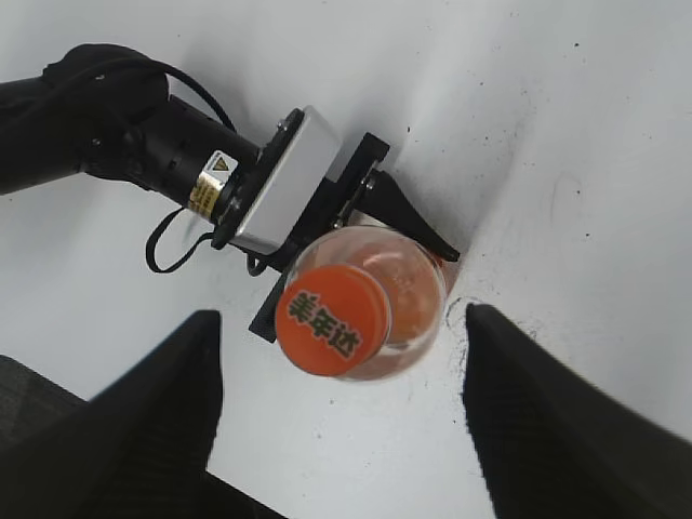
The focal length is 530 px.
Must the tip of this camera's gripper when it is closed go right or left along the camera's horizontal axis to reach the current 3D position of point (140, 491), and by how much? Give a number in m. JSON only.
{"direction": "left", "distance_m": 0.028}

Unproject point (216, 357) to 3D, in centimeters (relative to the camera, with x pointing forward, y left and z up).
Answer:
(11.6, 2.9, -2.6)

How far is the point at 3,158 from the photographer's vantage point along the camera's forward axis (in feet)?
0.870

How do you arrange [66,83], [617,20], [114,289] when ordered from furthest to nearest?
[114,289] → [617,20] → [66,83]

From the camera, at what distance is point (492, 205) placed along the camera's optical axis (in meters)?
0.357

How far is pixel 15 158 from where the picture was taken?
0.270 m

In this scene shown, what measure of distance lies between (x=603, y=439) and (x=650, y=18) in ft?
1.125

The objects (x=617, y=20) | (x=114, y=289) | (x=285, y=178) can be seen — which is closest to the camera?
(x=285, y=178)

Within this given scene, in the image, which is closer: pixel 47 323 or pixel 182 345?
pixel 182 345

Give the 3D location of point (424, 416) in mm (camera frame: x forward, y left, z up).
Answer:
(371, -53, -123)

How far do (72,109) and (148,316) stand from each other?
19.1 cm

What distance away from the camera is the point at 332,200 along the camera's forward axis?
30.6 cm

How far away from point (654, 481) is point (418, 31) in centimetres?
35.0

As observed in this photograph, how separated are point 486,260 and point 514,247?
0.066ft

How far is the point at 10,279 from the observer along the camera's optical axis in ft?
1.486

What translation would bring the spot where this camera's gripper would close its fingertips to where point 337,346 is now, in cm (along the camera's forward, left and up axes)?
(1.1, 0.1, -0.1)

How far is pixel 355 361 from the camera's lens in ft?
0.435

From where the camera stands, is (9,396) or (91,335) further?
(9,396)

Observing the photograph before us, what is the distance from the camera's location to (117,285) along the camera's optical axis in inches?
16.83

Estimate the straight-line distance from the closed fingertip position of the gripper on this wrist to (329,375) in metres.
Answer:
0.016

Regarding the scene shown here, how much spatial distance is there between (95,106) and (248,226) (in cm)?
12.3

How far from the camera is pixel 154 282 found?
0.420 meters

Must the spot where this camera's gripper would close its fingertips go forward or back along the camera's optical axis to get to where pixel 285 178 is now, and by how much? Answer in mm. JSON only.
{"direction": "forward", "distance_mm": 117}

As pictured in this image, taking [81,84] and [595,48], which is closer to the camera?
[81,84]

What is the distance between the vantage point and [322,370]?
0.437 feet

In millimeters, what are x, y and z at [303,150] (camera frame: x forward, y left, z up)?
(240, 20, 40)

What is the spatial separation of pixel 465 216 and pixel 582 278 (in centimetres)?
8.4
